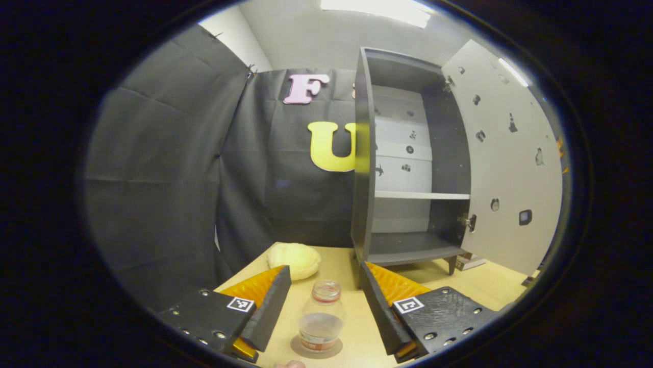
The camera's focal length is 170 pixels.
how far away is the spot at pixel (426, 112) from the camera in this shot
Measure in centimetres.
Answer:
65.7 centimeters
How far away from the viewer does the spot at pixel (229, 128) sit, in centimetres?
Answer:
83.6 centimeters
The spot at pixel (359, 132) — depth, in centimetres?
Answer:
58.2 centimeters
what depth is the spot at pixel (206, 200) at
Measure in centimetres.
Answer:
68.3 centimeters
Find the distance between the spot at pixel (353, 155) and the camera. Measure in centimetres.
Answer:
83.5 centimeters
